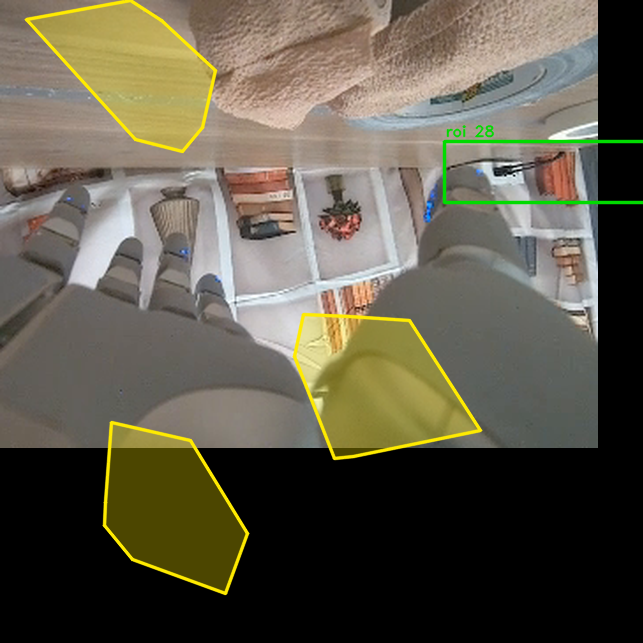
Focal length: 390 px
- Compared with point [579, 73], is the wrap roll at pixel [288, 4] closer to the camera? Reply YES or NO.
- YES
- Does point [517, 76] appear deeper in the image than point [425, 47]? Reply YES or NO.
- YES
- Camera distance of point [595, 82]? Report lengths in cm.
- 46.5 cm
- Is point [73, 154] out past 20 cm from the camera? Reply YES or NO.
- YES
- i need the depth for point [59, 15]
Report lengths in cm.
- 18.5 cm
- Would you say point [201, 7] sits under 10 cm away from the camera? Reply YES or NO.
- NO
